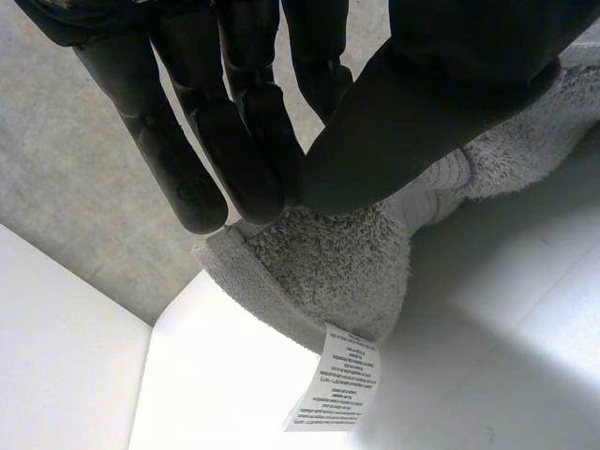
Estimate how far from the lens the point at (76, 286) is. 598 mm.
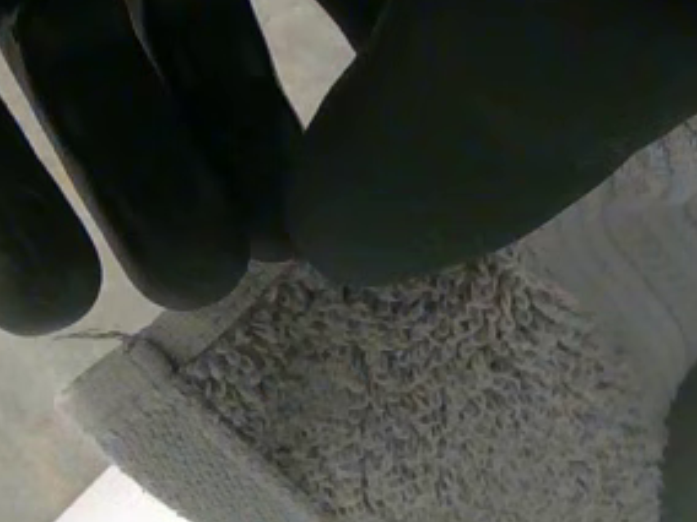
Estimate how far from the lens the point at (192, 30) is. 134 mm.
